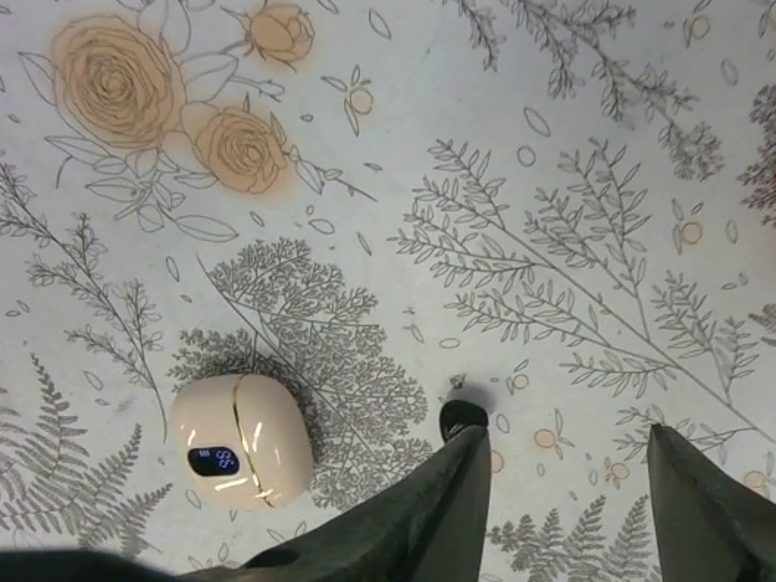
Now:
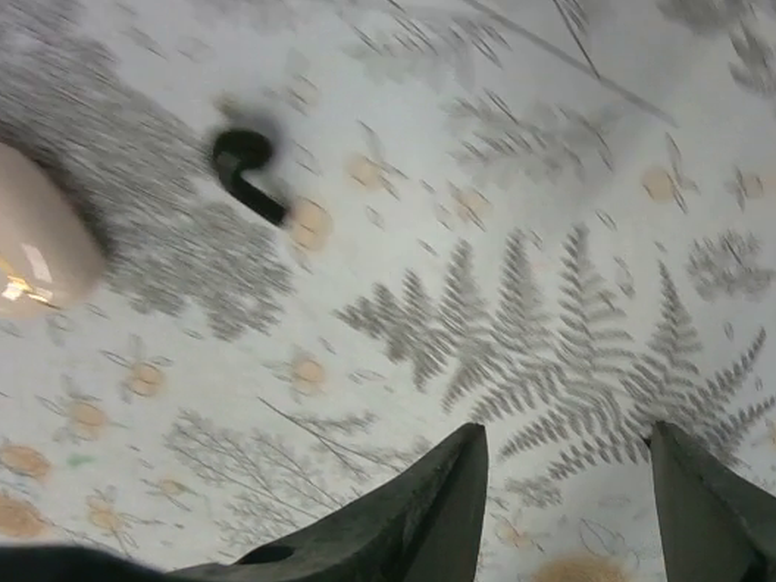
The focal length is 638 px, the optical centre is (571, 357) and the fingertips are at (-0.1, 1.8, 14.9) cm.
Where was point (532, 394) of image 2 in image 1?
out of view
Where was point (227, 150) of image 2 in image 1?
[450, 414]
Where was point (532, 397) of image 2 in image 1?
out of view
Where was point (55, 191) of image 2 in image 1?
[304, 419]
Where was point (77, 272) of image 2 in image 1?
[297, 473]
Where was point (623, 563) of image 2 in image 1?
out of view
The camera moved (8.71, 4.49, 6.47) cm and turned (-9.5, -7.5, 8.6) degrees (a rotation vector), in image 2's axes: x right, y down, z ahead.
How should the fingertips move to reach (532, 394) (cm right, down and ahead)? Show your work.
In image 1: out of view, so can't triangulate
Estimated depth: about 23.3 cm
Right of the camera = (x - centre x) * depth / focal length = (532 - 571) * 23.3 / 638 = -1.4 cm
Down from the camera = (y - centre y) * depth / focal length = (394 - 357) * 23.3 / 638 = 1.4 cm
Offset = (right, down, depth) - fingertips = (-1.4, 1.4, 23.3) - (-0.1, 1.8, 14.9) = (-1.3, -0.4, 8.4) cm
Between the fingers? no
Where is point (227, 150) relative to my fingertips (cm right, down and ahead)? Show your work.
In image 1: (450, 414)
Lens distortion: small
Corrected for the turn = (450, 414) rotated by (9.5, 7.5, -8.6) degrees = (537, 319)
Disparity in x = 537 - 227 = 310 px
Pixels from centre = 537 - 571 = -34 px
Depth = (focal length * move right - pixels from centre * move ahead) / disparity = (638 * 8.71 - (-34) * 6.47) / 310 = (5556.98 - (-219.98)) / 310 = 5776.96 / 310 = 18.6 cm
Right of the camera = (x - centre x) * depth / focal length = (227 - 571) * 18.6 / 638 = -10.0 cm
Down from the camera = (y - centre y) * depth / focal length = (150 - 357) * 18.6 / 638 = -6.0 cm
Offset = (right, down, depth) - fingertips = (-10.0, -6.0, 18.6) - (-0.1, 1.8, 14.9) = (-9.9, -7.8, 3.7) cm
Between the fingers? no
